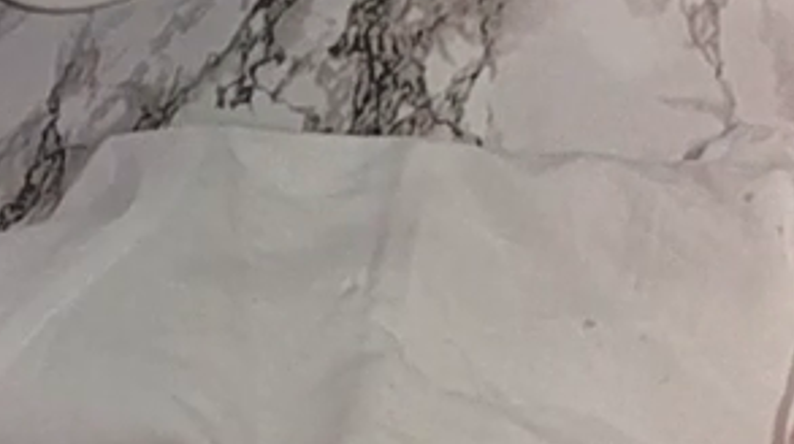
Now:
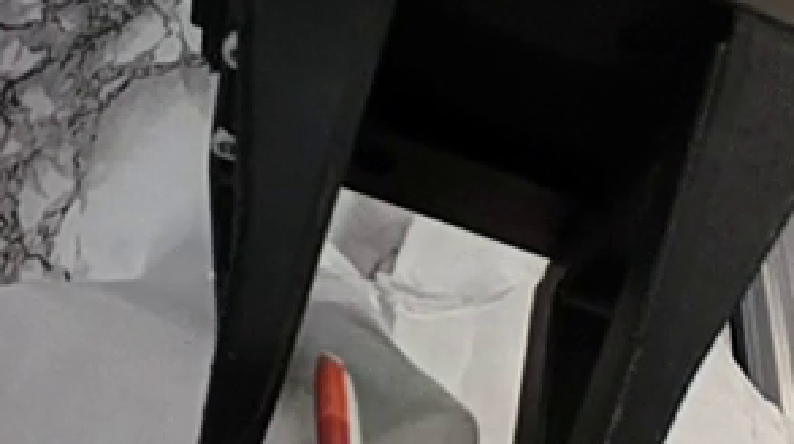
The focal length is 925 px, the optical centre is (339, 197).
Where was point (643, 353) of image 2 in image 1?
moved
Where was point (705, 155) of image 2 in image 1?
moved
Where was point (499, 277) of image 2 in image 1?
out of view
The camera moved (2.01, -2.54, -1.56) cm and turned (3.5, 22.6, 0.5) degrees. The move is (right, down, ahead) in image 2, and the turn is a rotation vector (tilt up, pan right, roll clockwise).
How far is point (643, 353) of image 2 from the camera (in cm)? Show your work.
Same point in image 1: it moved, so can't triangulate
Depth by eye ~ 9.7 cm
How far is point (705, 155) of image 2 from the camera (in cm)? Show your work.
Same point in image 1: it moved, so can't triangulate
Depth by eye ~ 10.1 cm
